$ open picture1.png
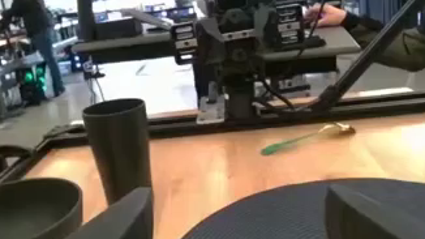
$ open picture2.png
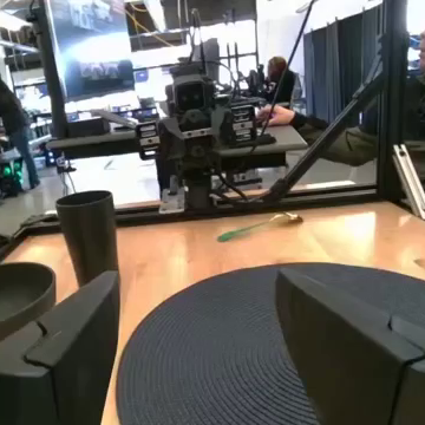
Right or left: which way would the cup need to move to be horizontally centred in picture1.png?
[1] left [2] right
2

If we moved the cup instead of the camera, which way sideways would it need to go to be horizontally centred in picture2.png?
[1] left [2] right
2

